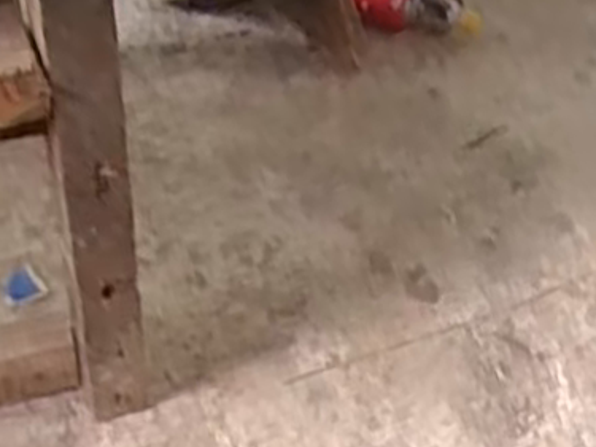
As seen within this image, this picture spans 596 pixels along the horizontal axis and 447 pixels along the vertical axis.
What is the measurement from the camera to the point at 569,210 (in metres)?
1.207

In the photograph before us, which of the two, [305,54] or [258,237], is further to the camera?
[305,54]

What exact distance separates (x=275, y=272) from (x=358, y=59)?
0.373m

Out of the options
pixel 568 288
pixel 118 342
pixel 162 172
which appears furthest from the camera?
pixel 162 172

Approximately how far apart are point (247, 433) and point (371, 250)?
24.7 centimetres

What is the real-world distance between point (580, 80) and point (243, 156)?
1.468 feet

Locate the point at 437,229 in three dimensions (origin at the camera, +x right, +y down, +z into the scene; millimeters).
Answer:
(143, 7, 1178)

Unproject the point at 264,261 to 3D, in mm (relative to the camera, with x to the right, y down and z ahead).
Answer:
(-31, 37, 1135)

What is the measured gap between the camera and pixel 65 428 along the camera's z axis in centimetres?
96.5

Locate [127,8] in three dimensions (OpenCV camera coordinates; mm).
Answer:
(-217, -276, 1515)

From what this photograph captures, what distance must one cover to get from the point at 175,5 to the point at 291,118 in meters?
0.237

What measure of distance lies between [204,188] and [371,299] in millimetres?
208

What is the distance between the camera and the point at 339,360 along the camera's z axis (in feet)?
3.392

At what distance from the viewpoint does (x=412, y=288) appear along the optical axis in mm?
1104

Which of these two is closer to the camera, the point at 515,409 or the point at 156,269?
the point at 515,409

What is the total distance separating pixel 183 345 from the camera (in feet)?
3.413

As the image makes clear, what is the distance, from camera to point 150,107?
130.4cm

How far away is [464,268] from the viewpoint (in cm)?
113.3

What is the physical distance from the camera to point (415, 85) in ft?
4.543

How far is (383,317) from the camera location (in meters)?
1.074

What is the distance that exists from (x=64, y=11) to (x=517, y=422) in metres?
0.519

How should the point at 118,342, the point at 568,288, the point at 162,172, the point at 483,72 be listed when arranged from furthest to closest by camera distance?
1. the point at 483,72
2. the point at 162,172
3. the point at 568,288
4. the point at 118,342
